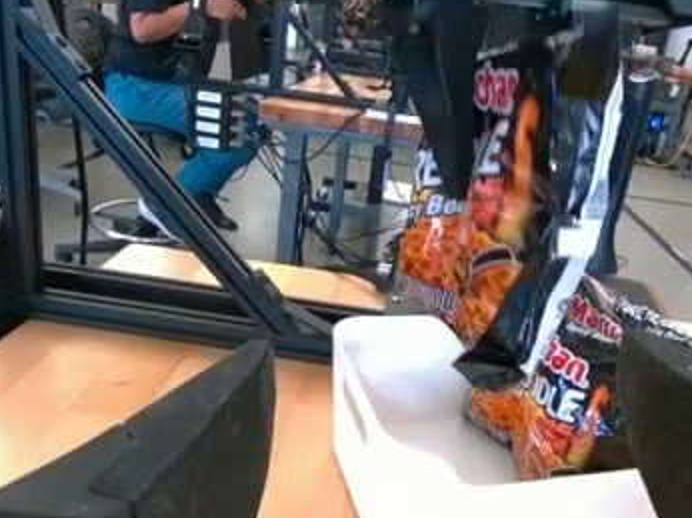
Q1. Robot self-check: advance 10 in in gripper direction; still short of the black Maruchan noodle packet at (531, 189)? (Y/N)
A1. N

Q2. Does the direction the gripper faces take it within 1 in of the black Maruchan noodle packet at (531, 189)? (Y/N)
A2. N

